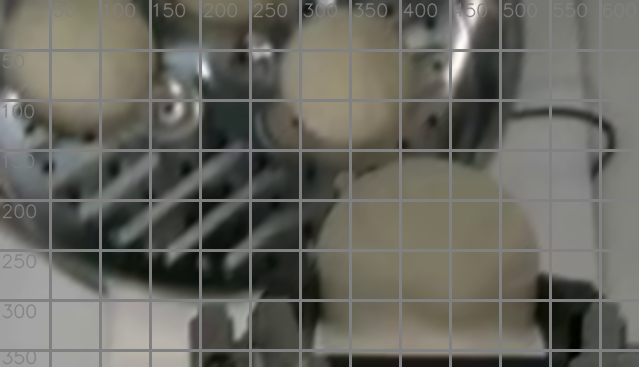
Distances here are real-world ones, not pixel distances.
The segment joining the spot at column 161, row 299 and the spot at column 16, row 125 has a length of 14.4 centimetres.
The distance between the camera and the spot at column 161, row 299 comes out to 32.4 centimetres.
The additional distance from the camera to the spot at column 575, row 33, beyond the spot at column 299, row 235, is 22.1 centimetres.
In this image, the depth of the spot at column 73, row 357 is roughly 50.0 centimetres.
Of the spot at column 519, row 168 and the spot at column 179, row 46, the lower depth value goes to the spot at column 179, row 46.
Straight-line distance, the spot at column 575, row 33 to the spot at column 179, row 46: 37.1 centimetres.
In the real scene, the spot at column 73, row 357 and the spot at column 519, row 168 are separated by 35.7 centimetres, point to point.
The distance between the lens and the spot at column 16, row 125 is 39.7 centimetres.
